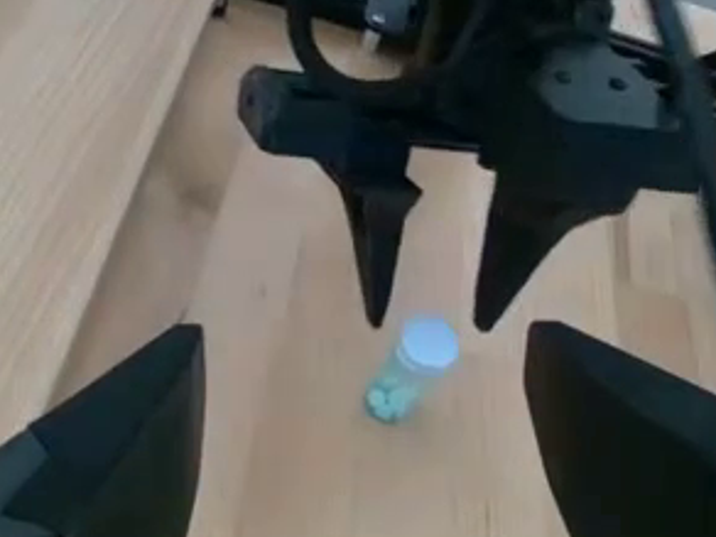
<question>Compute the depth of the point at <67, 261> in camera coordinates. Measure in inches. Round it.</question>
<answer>13</answer>
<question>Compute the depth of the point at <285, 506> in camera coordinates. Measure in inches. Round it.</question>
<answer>14</answer>
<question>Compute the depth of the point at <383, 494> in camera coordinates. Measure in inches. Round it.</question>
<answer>15</answer>
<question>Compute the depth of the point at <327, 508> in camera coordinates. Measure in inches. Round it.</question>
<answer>14</answer>
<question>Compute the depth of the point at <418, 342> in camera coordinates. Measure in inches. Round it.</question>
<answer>14</answer>
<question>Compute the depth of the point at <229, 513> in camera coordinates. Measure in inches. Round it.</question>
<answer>13</answer>
